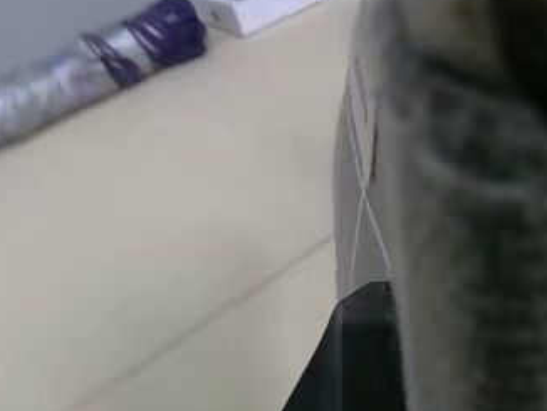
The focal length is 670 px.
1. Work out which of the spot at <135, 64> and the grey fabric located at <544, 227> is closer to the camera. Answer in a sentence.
The spot at <135, 64> and the grey fabric located at <544, 227> differ in depth, and the closer of them is the grey fabric located at <544, 227>.
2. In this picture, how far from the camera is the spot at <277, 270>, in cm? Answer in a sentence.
In this image, the depth of the spot at <277, 270> is roughly 26 cm.
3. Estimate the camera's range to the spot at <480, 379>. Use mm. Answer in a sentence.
Seen from the camera, the spot at <480, 379> lies at a depth of 54 mm.
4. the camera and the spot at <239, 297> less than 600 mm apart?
Yep
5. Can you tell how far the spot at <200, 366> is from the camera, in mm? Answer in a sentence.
The distance from the camera to the spot at <200, 366> is 229 mm.
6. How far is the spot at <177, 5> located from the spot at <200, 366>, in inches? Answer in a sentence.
Between the spot at <177, 5> and the spot at <200, 366>, the distance is 15 in.
